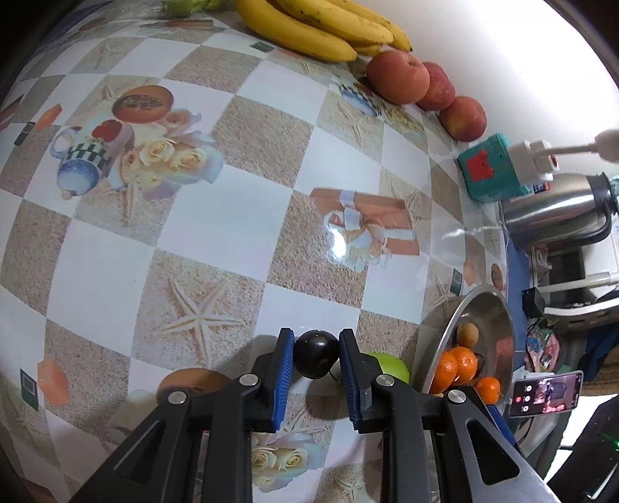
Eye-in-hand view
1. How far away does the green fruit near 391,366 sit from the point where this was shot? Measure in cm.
12.6 centimetres.
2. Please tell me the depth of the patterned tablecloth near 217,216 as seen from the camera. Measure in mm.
124 millimetres.
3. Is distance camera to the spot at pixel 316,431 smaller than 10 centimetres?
No.
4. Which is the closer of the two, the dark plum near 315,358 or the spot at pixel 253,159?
The dark plum near 315,358.
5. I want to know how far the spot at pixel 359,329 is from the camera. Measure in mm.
156 millimetres.
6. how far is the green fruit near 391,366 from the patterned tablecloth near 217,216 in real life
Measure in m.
0.132 metres.
